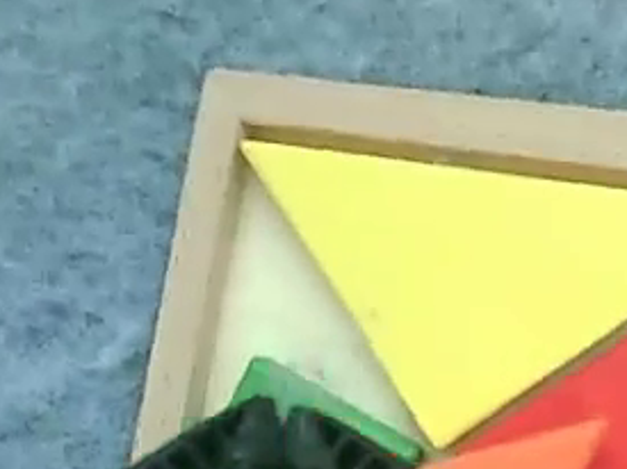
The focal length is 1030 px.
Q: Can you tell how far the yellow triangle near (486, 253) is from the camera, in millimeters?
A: around 178 millimeters
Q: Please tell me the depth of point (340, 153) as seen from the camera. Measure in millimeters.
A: around 190 millimeters
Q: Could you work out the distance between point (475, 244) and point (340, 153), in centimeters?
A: around 3.1 centimeters
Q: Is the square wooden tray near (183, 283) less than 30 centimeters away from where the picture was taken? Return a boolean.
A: true
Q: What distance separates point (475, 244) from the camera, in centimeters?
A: around 17.9 centimeters
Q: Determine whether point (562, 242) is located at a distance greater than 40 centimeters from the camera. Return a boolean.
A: false
